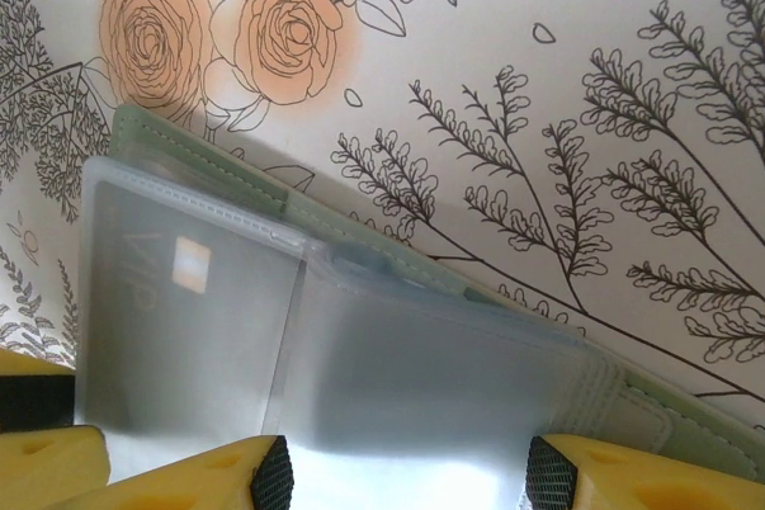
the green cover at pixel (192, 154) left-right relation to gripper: left
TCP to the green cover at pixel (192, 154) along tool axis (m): 0.048
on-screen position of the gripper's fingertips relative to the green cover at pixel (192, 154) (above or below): below
